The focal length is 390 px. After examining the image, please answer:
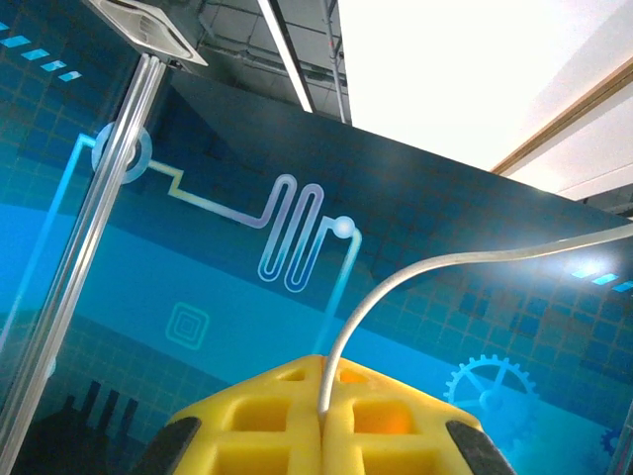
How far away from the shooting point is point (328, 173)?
0.706 meters

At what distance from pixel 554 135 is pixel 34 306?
2889 millimetres

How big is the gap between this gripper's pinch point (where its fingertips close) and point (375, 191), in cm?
61.9

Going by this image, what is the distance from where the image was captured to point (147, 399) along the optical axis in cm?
73.1

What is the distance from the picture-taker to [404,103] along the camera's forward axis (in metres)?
2.897

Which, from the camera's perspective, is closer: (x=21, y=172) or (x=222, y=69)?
(x=21, y=172)

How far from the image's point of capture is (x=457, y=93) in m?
2.560

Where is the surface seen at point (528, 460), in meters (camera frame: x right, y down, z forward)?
(0.353, 0.372, 0.633)

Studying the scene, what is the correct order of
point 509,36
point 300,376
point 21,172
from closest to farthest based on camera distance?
point 300,376, point 21,172, point 509,36

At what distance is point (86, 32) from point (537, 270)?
0.843 metres

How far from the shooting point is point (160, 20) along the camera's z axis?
314.8 centimetres

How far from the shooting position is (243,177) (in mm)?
727

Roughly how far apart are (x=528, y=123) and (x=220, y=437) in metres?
3.124

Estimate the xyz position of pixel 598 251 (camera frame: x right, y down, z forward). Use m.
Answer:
(0.471, 0.025, 0.635)

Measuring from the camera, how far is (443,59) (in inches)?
89.65

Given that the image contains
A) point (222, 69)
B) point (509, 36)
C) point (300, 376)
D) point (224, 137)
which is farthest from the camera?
point (222, 69)

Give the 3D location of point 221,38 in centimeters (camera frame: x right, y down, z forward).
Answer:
(-88.2, -184.0, 353.8)

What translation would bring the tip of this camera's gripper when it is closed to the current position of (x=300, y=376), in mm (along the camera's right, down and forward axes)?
(-5, -5, -12)

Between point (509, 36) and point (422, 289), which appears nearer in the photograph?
point (422, 289)

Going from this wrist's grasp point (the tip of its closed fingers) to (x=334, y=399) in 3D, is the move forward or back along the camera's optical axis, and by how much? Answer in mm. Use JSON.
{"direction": "back", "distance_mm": 23}

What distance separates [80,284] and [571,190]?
11.784ft

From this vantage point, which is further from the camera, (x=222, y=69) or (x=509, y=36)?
(x=222, y=69)

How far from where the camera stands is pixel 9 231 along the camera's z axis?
0.616 metres

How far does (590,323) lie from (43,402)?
40.36 inches

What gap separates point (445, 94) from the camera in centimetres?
261.4

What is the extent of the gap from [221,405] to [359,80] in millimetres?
2960

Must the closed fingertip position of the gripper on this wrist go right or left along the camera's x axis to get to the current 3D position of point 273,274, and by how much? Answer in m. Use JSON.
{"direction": "left", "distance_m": 0.080}
